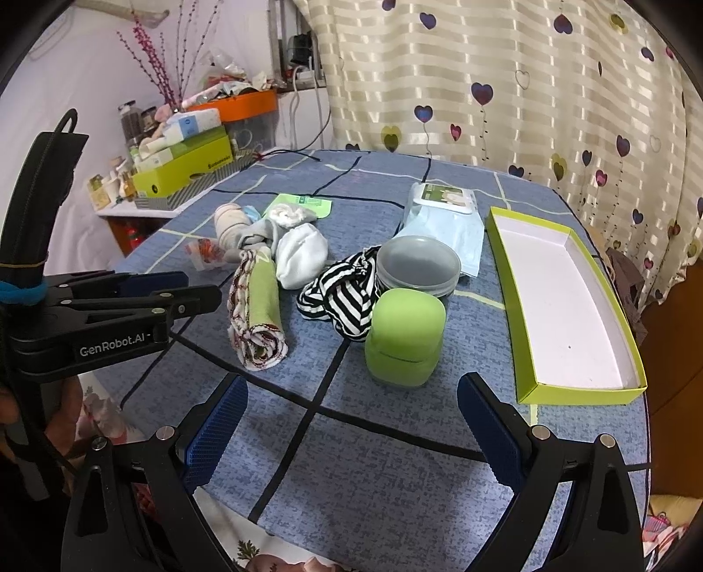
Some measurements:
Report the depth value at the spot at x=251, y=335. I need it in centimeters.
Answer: 18.4 cm
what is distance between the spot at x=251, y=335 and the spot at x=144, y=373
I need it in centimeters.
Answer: 14.0 cm
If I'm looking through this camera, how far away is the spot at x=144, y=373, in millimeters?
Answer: 201 mm
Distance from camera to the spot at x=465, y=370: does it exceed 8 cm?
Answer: yes
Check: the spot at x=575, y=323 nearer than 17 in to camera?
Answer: yes
